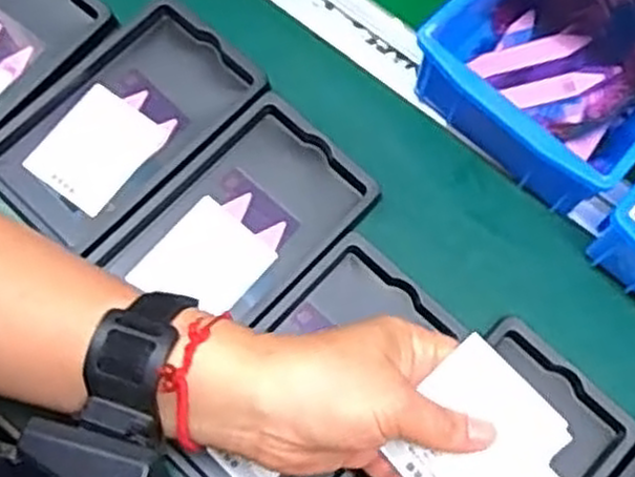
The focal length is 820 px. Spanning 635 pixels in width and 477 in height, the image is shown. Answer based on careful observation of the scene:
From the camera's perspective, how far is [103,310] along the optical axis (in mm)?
366

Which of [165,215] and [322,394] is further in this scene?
[165,215]

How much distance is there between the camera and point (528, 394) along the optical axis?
36.8cm

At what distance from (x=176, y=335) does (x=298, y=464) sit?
0.078 metres

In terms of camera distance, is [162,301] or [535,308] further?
[535,308]

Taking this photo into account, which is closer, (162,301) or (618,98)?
(162,301)

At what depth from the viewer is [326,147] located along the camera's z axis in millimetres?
484

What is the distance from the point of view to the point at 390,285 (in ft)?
1.544

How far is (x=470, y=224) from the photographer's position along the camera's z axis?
0.487 m

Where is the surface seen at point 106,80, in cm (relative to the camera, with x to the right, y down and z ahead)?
(-12.9, -9.6, 49.9)

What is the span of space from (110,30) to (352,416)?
0.292m

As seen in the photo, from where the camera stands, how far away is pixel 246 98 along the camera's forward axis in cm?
49.1

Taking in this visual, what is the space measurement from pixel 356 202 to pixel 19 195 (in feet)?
0.643

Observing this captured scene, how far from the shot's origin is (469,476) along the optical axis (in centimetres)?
37.1

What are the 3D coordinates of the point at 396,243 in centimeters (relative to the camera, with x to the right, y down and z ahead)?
(4.6, 0.3, 48.4)

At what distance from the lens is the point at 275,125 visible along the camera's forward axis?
0.499m

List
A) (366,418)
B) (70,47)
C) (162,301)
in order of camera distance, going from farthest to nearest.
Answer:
(70,47), (162,301), (366,418)

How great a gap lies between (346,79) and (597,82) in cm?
14.8

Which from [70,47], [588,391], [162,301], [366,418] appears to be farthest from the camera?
[70,47]

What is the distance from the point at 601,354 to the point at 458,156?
0.461 feet

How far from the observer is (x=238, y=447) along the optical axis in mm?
354

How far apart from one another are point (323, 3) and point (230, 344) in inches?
10.87

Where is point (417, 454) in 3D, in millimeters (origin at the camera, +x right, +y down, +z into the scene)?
(45, 99, 378)
